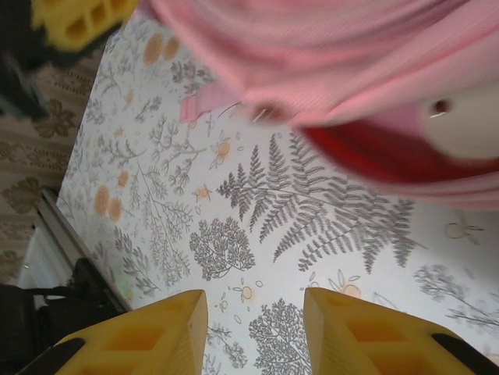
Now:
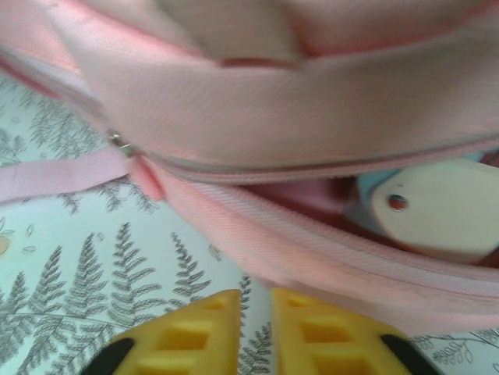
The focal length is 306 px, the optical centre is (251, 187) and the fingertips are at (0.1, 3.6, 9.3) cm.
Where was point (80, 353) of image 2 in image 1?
[280, 210]
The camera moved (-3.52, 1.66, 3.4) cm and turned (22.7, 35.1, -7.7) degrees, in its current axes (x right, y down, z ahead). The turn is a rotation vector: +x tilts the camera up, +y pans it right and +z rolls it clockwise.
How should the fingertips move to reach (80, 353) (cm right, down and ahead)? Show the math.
Match in image 1: (280, 210)
Lens distortion: small
Corrected for the turn = (280, 210) rotated by (-22.7, -35.1, 7.7) degrees = (49, 352)
Shift in x = 49 − 80 = -31 px
Pixels from centre = 49 − 251 = -202 px
Depth = (focal length × move right − pixels from centre × move ahead) / shift = (306 × (-3.52) − (-202) × 3.4) / (-31) = (-1077.12 − (-686.8)) / (-31) = -390.32 / (-31) = 12.6 cm
Right of the camera = (x − centre x) × depth / focal length = (80 − 251) × 12.6 / 306 = -7.0 cm
Down from the camera = (y − centre y) × depth / focal length = (353 − 187) × 12.6 / 306 = 6.8 cm
From the fingertips = (right, down, depth) − fingertips = (-7.0, 6.8, 12.6) − (0.1, 3.6, 9.3) = (-7.1, 3.2, 3.3) cm
If I closed now, would that point be between the fingertips? no
